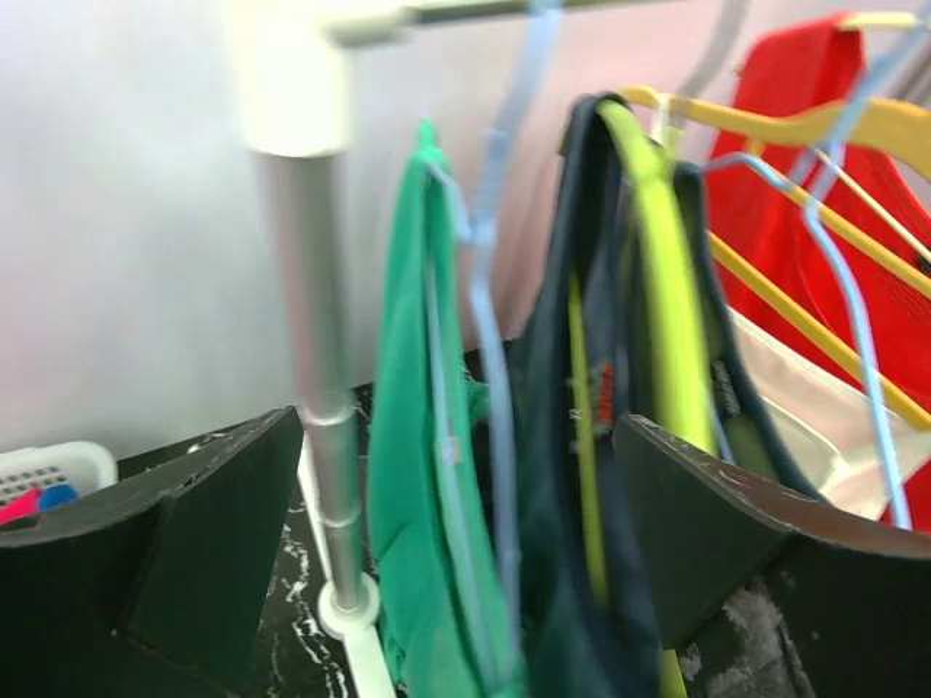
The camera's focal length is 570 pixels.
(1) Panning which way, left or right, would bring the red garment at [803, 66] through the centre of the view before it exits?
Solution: right
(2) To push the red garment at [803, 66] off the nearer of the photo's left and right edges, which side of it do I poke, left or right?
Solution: left
